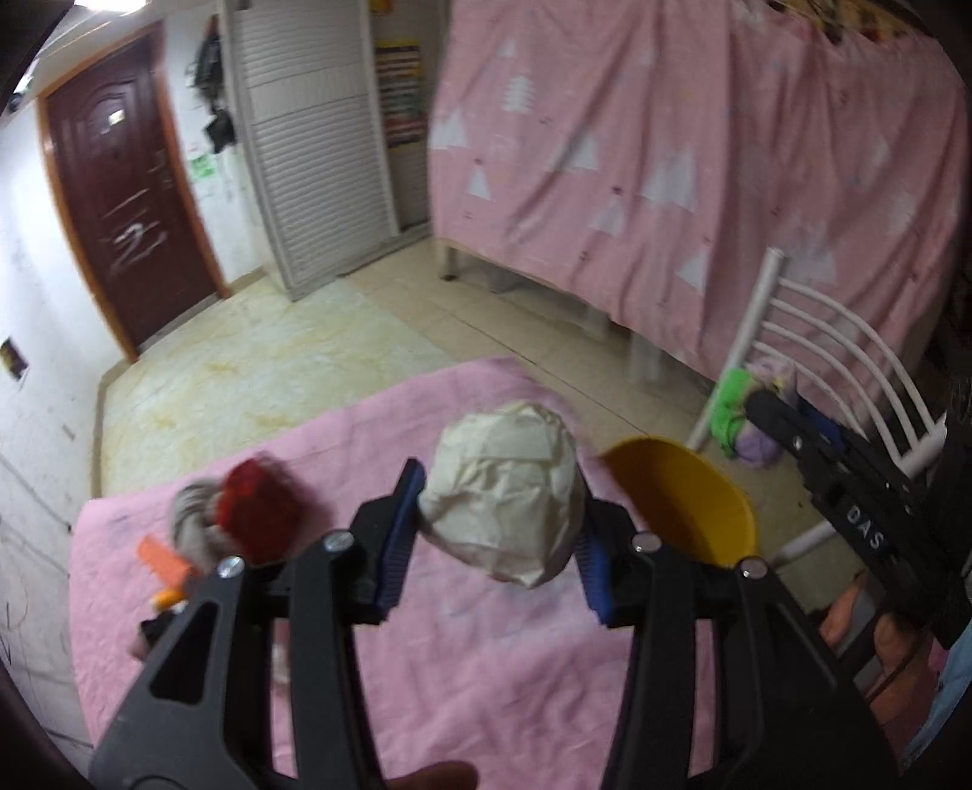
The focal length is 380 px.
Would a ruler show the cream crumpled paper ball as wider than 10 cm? no
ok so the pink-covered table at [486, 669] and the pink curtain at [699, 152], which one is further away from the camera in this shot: the pink curtain
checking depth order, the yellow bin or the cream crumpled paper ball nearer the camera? the cream crumpled paper ball
